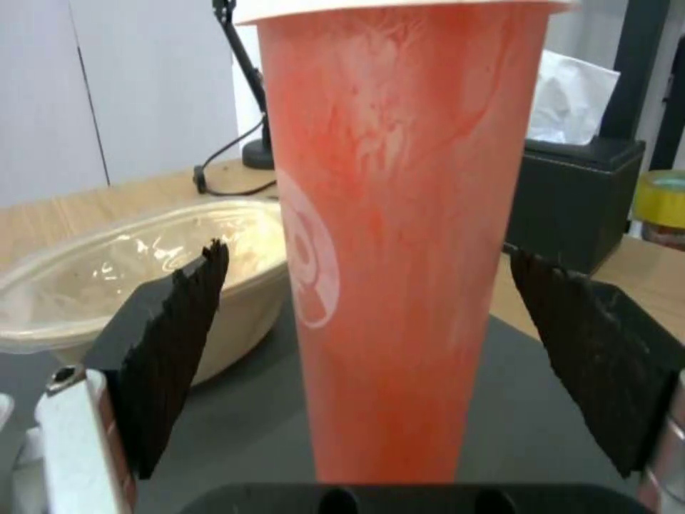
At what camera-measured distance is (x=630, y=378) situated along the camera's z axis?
3.02 inches

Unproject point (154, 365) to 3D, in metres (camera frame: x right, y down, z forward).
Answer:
(-0.044, 0.019, 0.081)

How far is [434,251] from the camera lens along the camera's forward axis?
81mm

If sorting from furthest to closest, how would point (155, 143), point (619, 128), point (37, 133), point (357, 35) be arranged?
point (155, 143)
point (37, 133)
point (619, 128)
point (357, 35)

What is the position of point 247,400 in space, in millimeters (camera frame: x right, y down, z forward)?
(-64, 73, 233)

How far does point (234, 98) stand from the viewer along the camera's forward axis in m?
1.17

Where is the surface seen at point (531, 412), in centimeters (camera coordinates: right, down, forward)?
(12.1, 7.5, 22.0)

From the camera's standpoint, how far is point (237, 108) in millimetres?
1181

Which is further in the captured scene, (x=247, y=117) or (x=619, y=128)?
(x=247, y=117)

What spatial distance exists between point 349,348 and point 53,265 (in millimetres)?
248

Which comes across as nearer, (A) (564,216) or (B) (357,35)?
(B) (357,35)

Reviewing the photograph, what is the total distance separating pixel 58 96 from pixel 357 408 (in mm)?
1106

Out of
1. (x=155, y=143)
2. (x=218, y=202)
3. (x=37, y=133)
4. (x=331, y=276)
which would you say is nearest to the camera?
(x=331, y=276)

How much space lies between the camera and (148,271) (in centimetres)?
28.1

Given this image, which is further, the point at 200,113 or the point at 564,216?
the point at 200,113

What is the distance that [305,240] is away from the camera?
0.09 metres

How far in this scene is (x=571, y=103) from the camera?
354 millimetres

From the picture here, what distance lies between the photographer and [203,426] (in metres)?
0.22

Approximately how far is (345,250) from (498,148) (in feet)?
0.13

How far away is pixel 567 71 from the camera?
347 millimetres

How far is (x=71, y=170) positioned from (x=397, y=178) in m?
1.14

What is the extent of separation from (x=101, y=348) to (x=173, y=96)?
1136 millimetres

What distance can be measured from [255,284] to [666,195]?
0.69 metres
